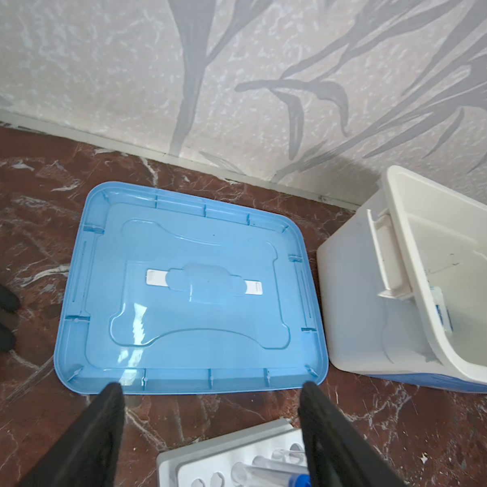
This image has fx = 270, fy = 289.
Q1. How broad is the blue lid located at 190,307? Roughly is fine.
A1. approximately 34 centimetres

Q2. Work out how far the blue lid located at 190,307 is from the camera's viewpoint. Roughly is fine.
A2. approximately 35 centimetres

